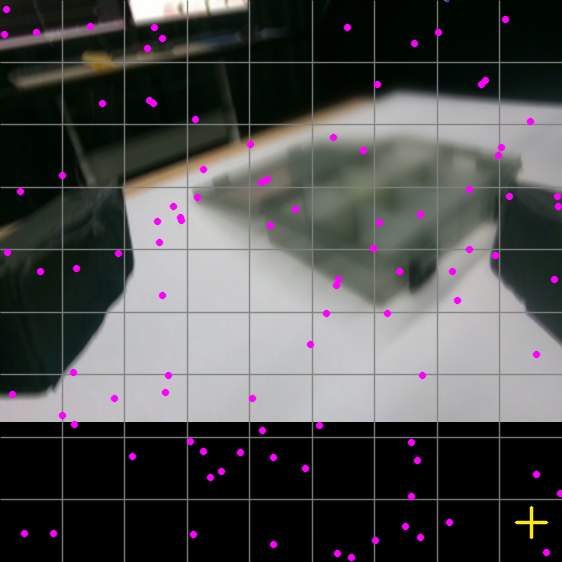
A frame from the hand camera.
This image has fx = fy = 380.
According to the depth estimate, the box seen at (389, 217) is twenty-eight centimetres from the camera.
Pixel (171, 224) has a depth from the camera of forty centimetres.
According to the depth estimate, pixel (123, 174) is one hundred seventy-eight centimetres from the camera.
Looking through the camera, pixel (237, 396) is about twenty-one centimetres away.
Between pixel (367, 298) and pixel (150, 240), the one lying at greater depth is pixel (150, 240).
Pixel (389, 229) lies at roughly twenty-eight centimetres from the camera.
